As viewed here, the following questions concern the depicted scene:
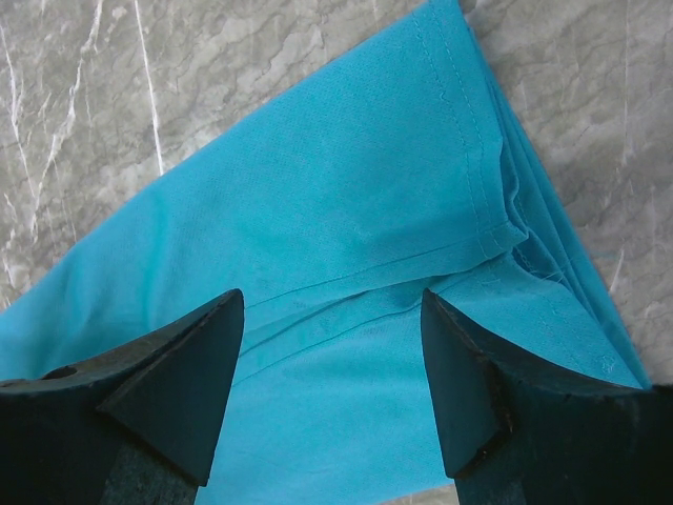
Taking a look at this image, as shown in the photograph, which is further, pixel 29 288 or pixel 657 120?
pixel 29 288

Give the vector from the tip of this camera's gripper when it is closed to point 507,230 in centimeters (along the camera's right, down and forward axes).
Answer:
(7.5, -2.7, 2.8)

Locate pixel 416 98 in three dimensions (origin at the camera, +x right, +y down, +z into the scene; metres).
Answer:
(0.031, -0.065, 0.177)

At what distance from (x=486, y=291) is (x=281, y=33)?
0.154 meters

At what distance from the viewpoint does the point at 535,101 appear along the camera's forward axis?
0.558ft

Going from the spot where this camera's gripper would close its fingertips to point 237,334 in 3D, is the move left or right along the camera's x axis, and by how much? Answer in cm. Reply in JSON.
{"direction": "left", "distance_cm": 3.1}

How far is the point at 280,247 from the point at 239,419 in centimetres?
12.3

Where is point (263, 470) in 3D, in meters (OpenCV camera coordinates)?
(-0.053, 0.143, 0.267)

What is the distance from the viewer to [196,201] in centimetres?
22.4

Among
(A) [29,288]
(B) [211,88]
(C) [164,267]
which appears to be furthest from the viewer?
(A) [29,288]

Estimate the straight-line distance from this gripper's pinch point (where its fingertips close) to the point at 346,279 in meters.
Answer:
0.061

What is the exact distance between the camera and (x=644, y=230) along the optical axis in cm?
17.2

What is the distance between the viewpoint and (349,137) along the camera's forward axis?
19.1cm

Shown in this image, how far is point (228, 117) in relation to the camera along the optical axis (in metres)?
0.212

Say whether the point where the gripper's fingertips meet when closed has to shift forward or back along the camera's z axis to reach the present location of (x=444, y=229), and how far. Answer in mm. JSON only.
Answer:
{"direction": "forward", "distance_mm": 40}

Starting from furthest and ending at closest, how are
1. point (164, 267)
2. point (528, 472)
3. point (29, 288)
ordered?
point (29, 288), point (164, 267), point (528, 472)

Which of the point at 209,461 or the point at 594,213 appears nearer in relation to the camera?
the point at 209,461

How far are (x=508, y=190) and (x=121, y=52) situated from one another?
0.691 ft

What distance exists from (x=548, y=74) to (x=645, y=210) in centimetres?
6.9

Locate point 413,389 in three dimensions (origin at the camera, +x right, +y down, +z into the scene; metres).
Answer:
(0.037, 0.075, 0.222)

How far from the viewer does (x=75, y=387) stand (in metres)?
0.061

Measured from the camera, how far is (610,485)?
0.153 feet

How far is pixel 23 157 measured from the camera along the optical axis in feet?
0.854

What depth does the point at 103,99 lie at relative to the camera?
0.757 feet

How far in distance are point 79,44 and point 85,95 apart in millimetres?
26

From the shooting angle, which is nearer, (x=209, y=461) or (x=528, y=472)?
(x=528, y=472)

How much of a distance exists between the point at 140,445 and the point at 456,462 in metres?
0.070
